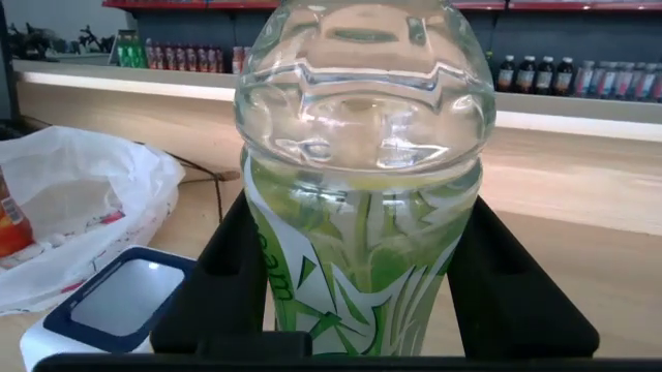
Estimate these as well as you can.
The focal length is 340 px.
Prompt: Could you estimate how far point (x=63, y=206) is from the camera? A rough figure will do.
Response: ~54cm

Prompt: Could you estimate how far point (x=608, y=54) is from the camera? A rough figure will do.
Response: ~169cm

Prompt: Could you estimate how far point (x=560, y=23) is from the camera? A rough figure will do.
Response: ~171cm

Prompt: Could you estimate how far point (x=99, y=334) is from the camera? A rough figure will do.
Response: ~25cm

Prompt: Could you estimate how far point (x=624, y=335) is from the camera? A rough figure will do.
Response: ~34cm

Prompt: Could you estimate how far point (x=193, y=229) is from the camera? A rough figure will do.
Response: ~50cm

